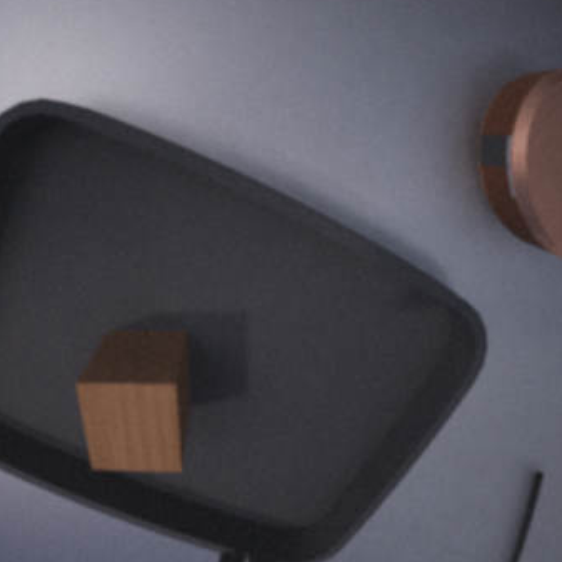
Q1. How far from the camera would you say the tray @ (254, 307) is? (in millimetres)
A1. about 198 mm

Q2. How far from the camera would you say the block @ (137, 401) is? (in millimetres)
A2. about 151 mm

Q3. How far from the camera would you say the point at (155, 252) is? (in millimetres)
A3. about 187 mm

Q4. How far from the camera would you say the point at (209, 27) is? (in millimetres)
A4. about 167 mm

Q5. How far from the camera would you say the point at (336, 529) is? (in millimetres)
A5. about 219 mm

